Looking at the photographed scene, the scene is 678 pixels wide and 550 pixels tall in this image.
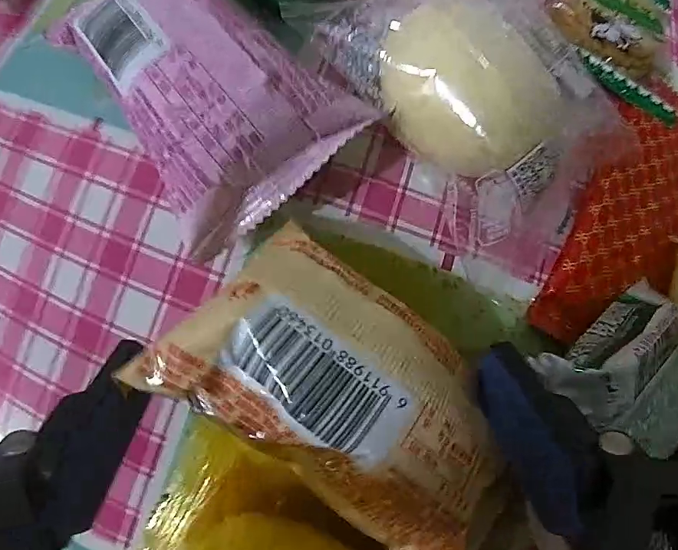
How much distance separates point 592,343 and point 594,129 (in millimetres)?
61

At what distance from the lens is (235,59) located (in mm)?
108

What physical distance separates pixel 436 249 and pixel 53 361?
127 mm

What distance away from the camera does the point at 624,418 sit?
0.11m

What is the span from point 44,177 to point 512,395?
0.15 metres

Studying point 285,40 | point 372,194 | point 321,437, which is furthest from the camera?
point 372,194

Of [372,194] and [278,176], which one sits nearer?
[278,176]

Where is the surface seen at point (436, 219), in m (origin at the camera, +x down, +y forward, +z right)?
(-0.017, 0.146, 0.031)

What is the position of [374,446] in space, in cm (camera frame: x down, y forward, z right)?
(3.6, 9.5, 0.8)

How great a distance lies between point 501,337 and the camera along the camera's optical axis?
0.467 feet

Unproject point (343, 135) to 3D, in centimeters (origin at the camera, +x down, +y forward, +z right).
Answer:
(-3.6, 11.9, 0.1)

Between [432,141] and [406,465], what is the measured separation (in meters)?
0.08

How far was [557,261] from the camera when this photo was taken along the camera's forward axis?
0.14m

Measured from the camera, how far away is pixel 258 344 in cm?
9.9

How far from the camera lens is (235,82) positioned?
10.8 centimetres

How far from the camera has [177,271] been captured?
0.14 m

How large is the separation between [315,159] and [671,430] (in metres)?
0.14

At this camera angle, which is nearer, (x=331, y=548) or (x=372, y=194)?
(x=331, y=548)

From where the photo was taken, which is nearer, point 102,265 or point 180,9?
point 180,9

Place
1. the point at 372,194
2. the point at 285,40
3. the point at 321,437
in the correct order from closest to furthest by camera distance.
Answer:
the point at 321,437
the point at 285,40
the point at 372,194

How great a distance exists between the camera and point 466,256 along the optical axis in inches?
5.70

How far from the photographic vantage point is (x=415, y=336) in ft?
0.35
